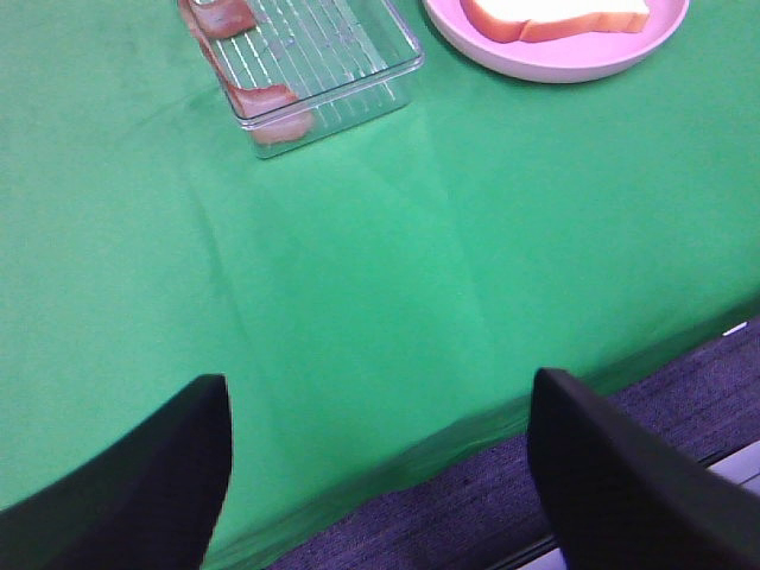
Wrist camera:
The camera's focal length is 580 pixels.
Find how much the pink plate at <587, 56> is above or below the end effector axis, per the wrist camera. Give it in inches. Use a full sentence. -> In the end effector frame, the vertical misalignment between the approach axis and the pink plate at <587, 56> is 2.2 inches up.
